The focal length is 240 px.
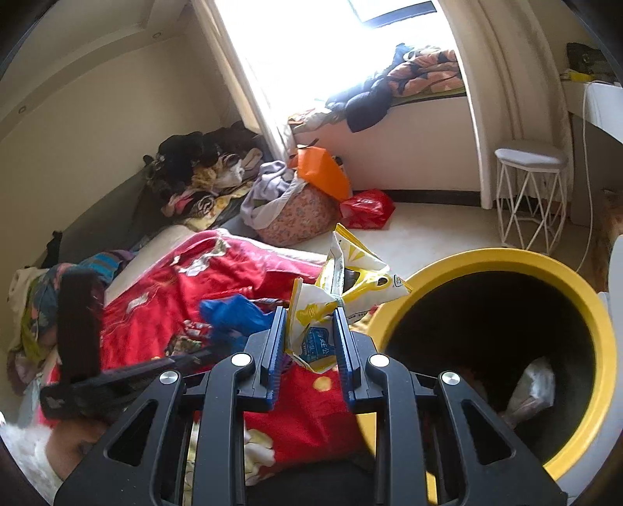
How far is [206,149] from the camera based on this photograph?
1.54m

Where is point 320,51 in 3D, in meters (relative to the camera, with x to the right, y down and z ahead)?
(0.080, -1.672, 1.422)

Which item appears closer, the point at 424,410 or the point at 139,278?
the point at 424,410

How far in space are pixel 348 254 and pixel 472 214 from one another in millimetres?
1328

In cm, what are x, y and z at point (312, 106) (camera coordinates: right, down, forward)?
(1.4, -130.0, 178.6)

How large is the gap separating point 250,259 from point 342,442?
36.1 cm

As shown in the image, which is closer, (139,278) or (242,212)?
(139,278)

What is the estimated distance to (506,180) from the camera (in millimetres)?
723

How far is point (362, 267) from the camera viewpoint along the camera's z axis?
16.4 cm

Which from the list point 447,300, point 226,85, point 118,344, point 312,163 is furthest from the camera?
point 226,85

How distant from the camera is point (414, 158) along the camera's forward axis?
1274 millimetres

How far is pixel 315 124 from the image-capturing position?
5.180ft

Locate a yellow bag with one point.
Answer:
(331, 308)

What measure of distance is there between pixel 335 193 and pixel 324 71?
1.10 m

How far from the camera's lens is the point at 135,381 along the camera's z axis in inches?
4.01

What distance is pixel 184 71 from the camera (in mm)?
1927

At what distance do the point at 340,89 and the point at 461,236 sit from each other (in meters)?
1.23

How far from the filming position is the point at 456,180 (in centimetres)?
117.1
